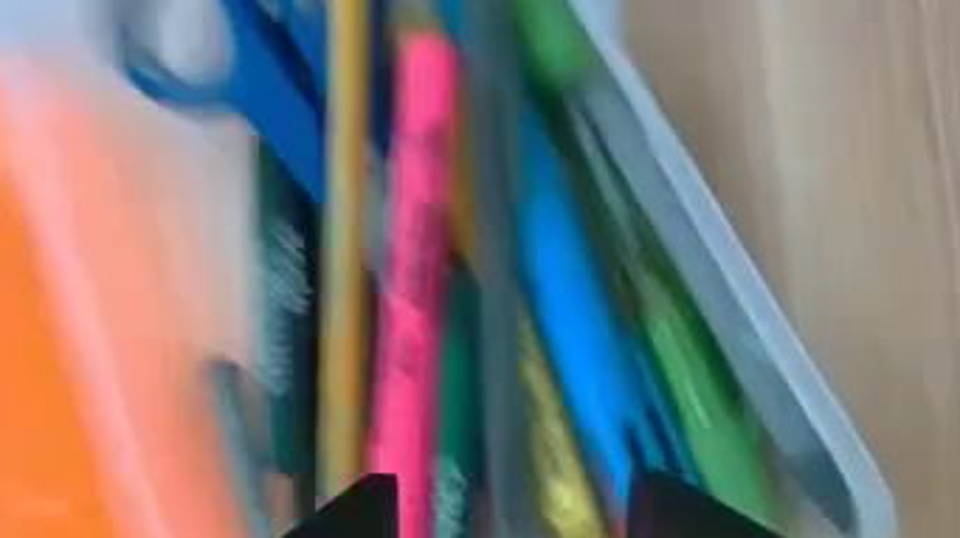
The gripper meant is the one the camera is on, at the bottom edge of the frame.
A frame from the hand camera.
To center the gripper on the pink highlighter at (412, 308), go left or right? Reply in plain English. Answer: The lateral correction needed for the pink highlighter at (412, 308) is to the left.
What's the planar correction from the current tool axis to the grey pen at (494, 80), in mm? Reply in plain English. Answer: The sideways and vertical offset from the gripper's axis to the grey pen at (494, 80) is 1 mm to the right and 46 mm up.
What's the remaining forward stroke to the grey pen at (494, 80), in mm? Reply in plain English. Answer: For the fingertips to be even with the grey pen at (494, 80), the arm must advance 79 mm.
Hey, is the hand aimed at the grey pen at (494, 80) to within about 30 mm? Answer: No.
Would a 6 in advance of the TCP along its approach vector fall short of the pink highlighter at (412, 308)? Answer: No.
